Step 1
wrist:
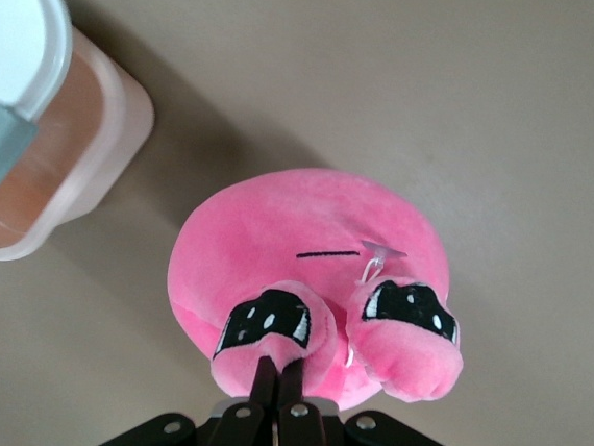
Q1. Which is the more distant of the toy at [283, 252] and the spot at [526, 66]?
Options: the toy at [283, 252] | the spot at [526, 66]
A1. the spot at [526, 66]

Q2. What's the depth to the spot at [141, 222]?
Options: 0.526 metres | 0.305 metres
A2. 0.526 metres

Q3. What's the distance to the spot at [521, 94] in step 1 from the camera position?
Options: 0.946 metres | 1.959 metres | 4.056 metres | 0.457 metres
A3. 0.457 metres

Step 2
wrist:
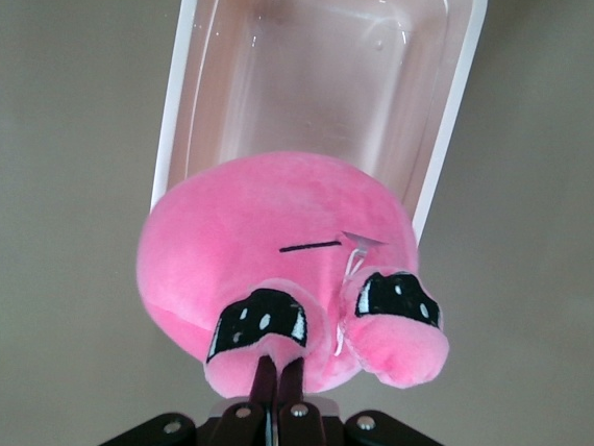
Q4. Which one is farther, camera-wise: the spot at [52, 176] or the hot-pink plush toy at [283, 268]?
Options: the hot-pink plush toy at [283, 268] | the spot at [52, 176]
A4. the spot at [52, 176]

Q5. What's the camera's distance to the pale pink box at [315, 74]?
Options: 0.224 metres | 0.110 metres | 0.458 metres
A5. 0.458 metres

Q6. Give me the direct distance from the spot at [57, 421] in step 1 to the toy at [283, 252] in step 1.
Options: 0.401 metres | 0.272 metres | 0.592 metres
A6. 0.592 metres

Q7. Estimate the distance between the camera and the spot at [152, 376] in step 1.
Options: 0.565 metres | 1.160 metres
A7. 0.565 metres

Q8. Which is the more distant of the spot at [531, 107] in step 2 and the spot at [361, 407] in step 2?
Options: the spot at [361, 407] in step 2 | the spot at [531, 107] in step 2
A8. the spot at [361, 407] in step 2

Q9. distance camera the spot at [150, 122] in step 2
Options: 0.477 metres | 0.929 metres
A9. 0.477 metres

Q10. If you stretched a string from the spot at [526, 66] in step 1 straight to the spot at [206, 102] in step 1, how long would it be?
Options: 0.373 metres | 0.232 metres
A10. 0.373 metres

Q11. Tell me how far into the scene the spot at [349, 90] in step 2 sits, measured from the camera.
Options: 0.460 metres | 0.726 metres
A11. 0.460 metres

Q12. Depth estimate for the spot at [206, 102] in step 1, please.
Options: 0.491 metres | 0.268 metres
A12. 0.491 metres

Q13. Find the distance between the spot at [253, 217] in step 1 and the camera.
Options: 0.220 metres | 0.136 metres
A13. 0.220 metres

